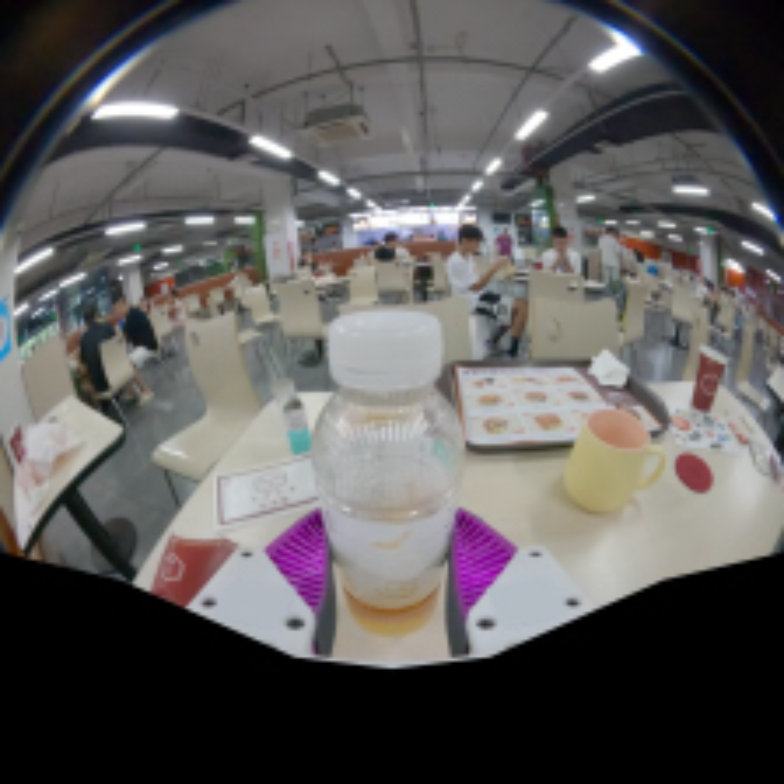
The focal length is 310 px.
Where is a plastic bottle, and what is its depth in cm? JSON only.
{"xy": [386, 446], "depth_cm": 8.8}
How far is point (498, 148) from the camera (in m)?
4.816
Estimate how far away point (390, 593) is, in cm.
11.0
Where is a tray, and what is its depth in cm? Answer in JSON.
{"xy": [635, 393], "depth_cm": 45.8}
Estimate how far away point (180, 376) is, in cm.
332.5
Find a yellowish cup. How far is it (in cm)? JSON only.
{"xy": [607, 467], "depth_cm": 24.2}
